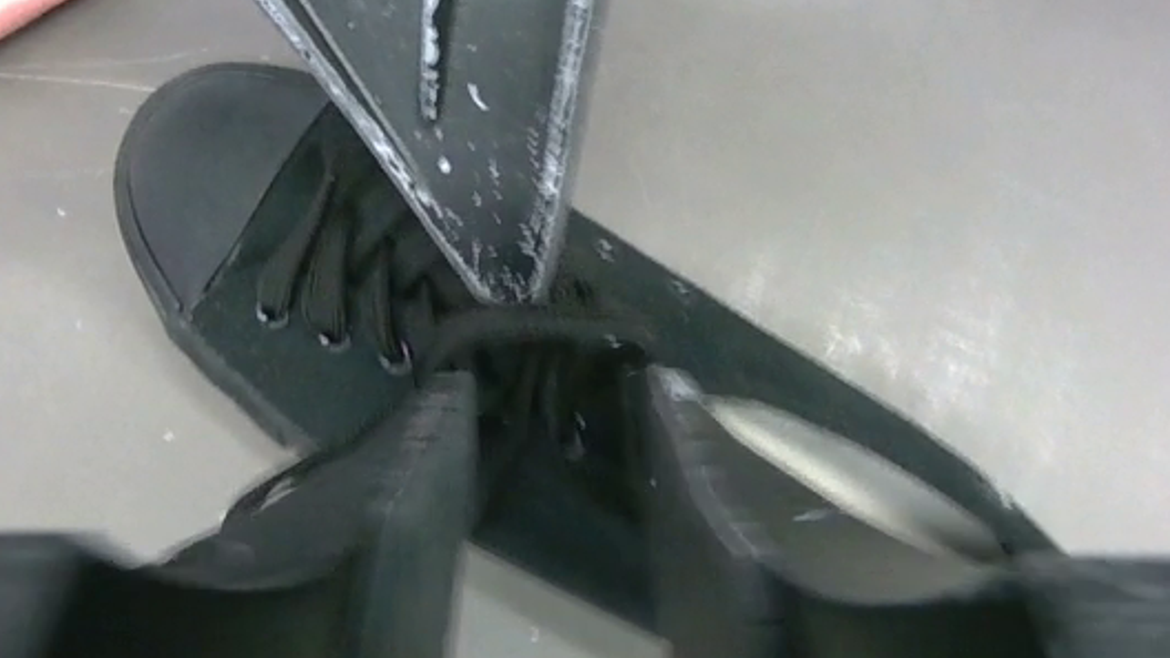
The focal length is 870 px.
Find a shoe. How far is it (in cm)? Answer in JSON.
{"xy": [289, 269], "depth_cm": 19.7}
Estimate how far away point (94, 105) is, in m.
0.272
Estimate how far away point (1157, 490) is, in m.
0.212
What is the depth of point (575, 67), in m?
0.129
